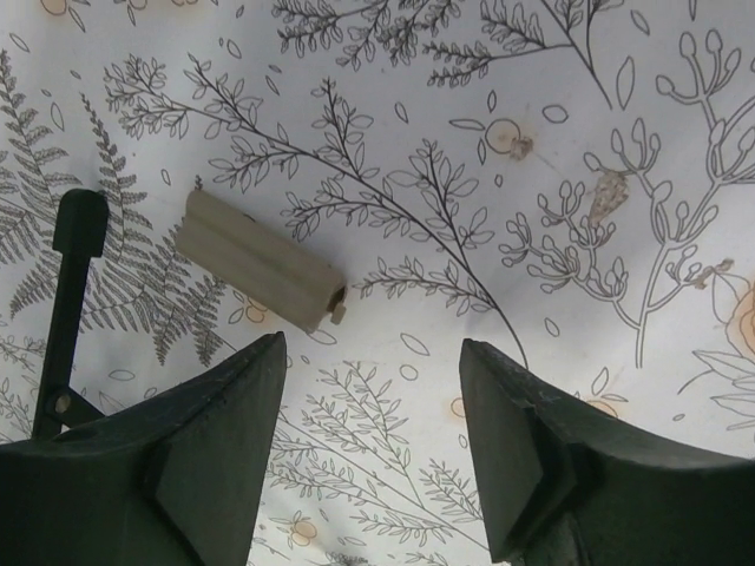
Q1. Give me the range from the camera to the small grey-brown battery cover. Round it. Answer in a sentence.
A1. Seen from the camera, the small grey-brown battery cover lies at a depth of 0.16 meters.

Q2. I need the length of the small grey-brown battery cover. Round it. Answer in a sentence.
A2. The estimate for the length of the small grey-brown battery cover is 0.06 meters.

